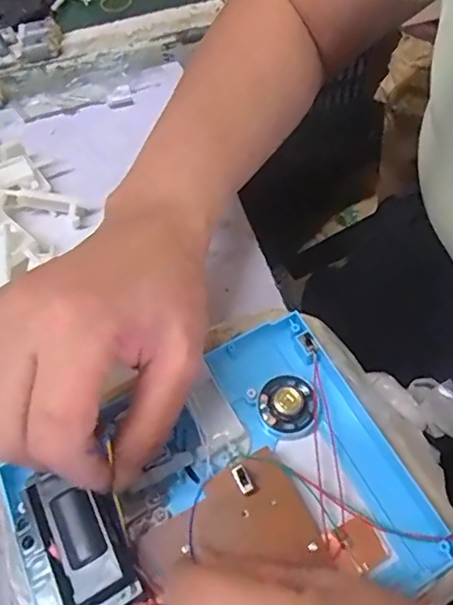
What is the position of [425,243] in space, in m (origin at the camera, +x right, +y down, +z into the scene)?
(0.165, -0.049, 0.440)

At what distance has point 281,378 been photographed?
0.276 metres

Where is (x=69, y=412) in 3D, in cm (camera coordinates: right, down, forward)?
(-5.3, 3.7, 18.7)

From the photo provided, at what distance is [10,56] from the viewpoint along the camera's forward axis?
1.440 feet

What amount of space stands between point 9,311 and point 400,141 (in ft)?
1.796

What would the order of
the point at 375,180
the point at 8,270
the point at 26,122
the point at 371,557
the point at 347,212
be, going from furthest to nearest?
1. the point at 375,180
2. the point at 347,212
3. the point at 26,122
4. the point at 8,270
5. the point at 371,557

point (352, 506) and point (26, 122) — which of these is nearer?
point (352, 506)

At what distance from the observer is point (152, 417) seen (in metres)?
0.215

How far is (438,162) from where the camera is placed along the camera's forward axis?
0.263 m

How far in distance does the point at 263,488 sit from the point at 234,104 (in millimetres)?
191

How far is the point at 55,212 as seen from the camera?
38.1 cm

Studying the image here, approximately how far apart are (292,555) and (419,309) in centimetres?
27.1

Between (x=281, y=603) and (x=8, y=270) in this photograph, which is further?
(x=8, y=270)

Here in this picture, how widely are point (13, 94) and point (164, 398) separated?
34.6cm

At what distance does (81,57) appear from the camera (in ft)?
1.458

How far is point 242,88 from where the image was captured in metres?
0.287

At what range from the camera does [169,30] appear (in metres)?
0.461

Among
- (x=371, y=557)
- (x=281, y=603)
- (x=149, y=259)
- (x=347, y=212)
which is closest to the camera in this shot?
(x=281, y=603)

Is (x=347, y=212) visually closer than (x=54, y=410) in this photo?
No

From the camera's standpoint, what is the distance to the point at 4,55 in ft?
1.435

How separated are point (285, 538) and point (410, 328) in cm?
26.2

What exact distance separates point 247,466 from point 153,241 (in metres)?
0.113

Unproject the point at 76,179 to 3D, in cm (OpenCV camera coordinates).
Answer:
(-11.2, -9.3, 40.2)
